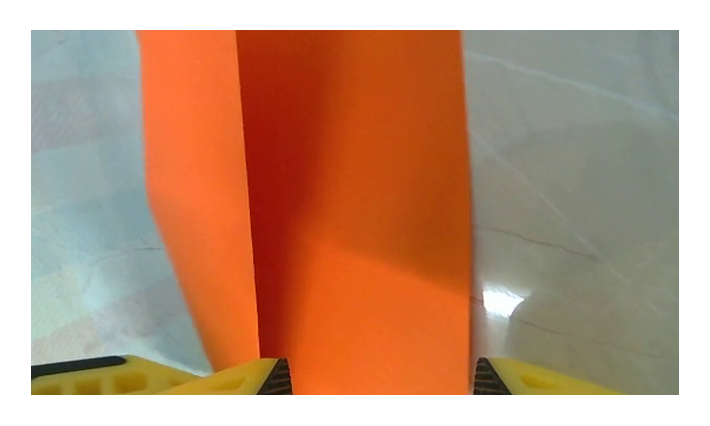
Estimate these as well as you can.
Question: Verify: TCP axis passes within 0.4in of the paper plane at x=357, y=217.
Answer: nope

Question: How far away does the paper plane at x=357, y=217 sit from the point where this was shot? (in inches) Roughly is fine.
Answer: 4in

